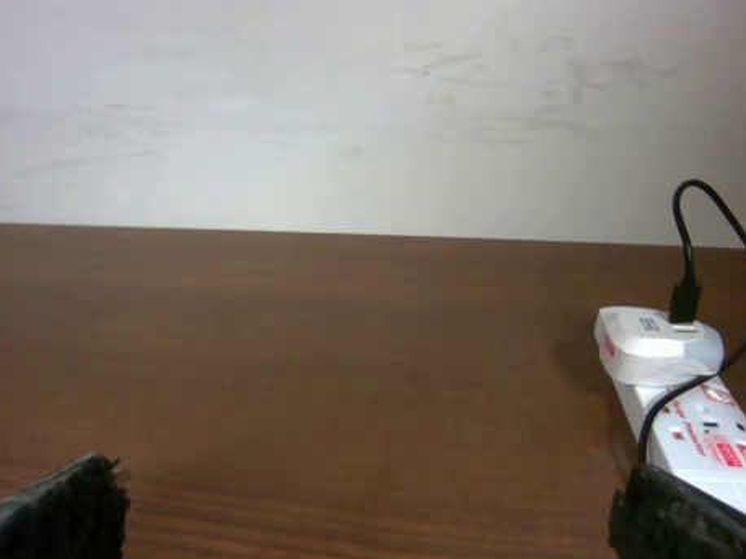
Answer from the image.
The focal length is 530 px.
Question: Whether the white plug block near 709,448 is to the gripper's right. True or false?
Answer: true

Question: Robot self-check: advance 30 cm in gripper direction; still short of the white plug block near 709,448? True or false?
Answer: false

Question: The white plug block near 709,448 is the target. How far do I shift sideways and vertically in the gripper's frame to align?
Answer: 18.8 cm to the right / 13.1 cm down

